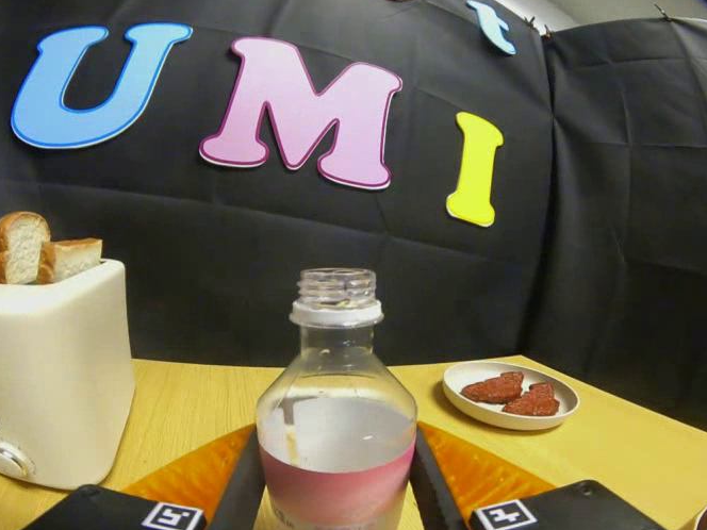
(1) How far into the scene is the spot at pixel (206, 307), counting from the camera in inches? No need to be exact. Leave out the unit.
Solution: 19
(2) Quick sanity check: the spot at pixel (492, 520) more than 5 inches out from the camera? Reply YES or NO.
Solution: NO
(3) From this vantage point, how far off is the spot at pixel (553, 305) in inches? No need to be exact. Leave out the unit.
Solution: 35
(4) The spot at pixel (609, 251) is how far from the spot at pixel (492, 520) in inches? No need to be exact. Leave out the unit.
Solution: 40
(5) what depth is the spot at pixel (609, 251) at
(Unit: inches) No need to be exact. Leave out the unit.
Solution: 31
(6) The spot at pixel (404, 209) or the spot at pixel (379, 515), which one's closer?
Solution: spot at pixel (379, 515)
